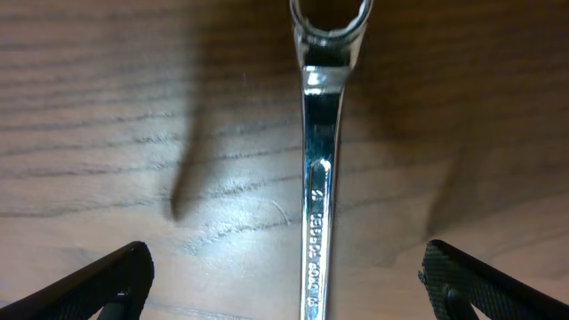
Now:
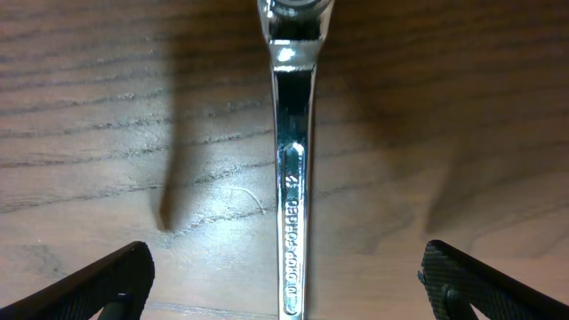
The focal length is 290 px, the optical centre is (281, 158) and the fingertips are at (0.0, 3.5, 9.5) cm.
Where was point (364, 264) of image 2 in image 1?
[383, 277]
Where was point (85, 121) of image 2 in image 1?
[128, 135]
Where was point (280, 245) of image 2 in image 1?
[304, 256]
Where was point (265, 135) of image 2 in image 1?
[292, 151]
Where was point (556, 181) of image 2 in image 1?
out of view
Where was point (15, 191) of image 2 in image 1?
[59, 197]
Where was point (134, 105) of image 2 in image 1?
[173, 121]
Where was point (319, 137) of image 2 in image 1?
[343, 154]
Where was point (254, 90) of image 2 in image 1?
[284, 109]
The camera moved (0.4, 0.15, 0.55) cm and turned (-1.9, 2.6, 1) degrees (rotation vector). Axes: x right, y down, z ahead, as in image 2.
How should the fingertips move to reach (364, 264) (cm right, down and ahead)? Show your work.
Match in image 1: (383, 277)
Lens distortion: small
Corrected for the turn = (383, 277) rotated by (1.9, -2.6, -1) degrees = (369, 263)
Parallax in x = 369 - 364 = 5 px, too small to triangulate
Depth ≈ 11.0 cm
Right of the camera = (x - centre x) * depth / focal length = (364 - 281) * 11.0 / 290 = 3.1 cm
Down from the camera = (y - centre y) * depth / focal length = (264 - 158) * 11.0 / 290 = 4.0 cm
Offset = (right, down, depth) - fingertips = (3.1, 4.0, 11.0) - (0.0, 3.5, 9.5) = (3.1, 0.5, 1.5) cm
If I closed now, would that point be between the fingertips? maybe
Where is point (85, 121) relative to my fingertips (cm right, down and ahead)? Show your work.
Match in image 1: (128, 135)
Lens distortion: small
Corrected for the turn = (128, 135) rotated by (1.9, -2.6, -1) degrees = (110, 127)
Parallax in x = 110 - 85 = 25 px
Pixels from centre = 110 - 281 = -171 px
Depth = (focal length * move right - pixels from centre * move ahead) / parallax = (290 * 0.4 - (-171) * 0.55) / 25 = (116 - (-94.05)) / 25 = 210.05 / 25 = 8.4 cm
Right of the camera = (x - centre x) * depth / focal length = (85 - 281) * 8.4 / 290 = -5.7 cm
Down from the camera = (y - centre y) * depth / focal length = (121 - 158) * 8.4 / 290 = -1.1 cm
Offset = (right, down, depth) - fingertips = (-5.7, -1.1, 8.4) - (0.0, 3.5, 9.5) = (-5.7, -4.6, -1.1) cm
If I closed now, would that point be between the fingertips? no
